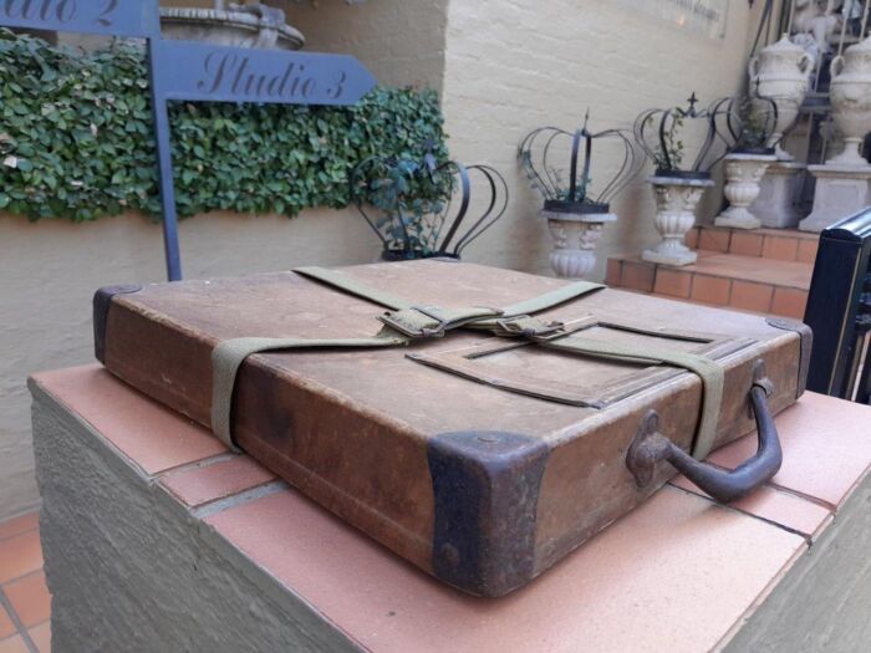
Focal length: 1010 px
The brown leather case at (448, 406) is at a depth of 0.794 m.
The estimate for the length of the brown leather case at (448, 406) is 0.565 m.
